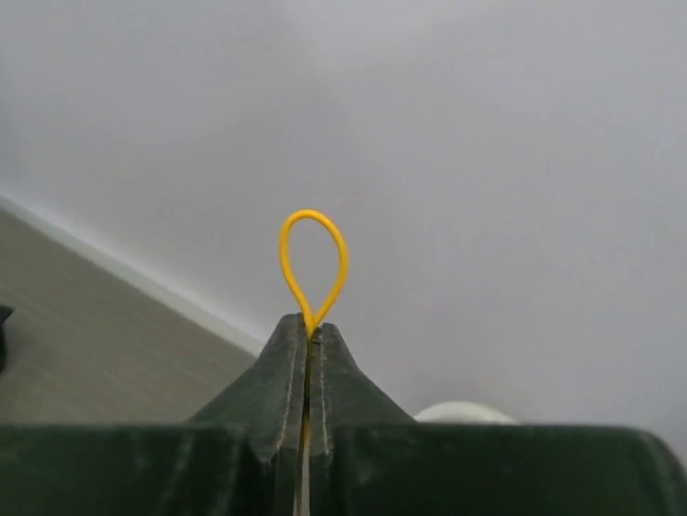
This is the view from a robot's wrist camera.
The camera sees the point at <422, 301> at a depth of 66.8 centimetres.
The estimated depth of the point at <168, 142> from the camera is 70.2 centimetres.
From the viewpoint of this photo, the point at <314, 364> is 10.9 centimetres away.
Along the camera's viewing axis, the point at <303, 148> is 63.1 centimetres out.
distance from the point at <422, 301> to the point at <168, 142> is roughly 37.2 centimetres
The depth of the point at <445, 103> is 54.7 centimetres.
